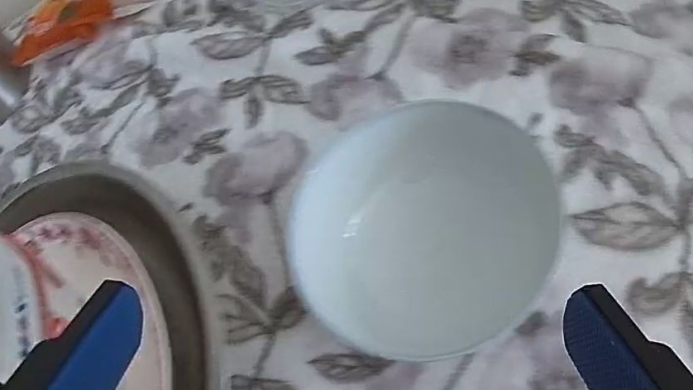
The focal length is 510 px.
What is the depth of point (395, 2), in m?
0.34
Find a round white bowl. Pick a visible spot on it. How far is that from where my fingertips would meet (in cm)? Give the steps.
Where the fingertips would meet: at (352, 276), depth ≈ 12.9 cm
Round white bowl: at (423, 223), depth ≈ 23.5 cm
Ahead = object depth - fingertip depth = 23.5 - 12.9 = 10.6 cm
Right of the fingertips ≈ 3.4 cm
Down from the fingertips ≈ 0.4 cm
Straight-line distance = √(ahead² + right² + down²) = √(10.6² + 3.4² + 0.4²) = 11.1 cm
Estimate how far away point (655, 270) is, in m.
0.20
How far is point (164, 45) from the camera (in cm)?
38.4
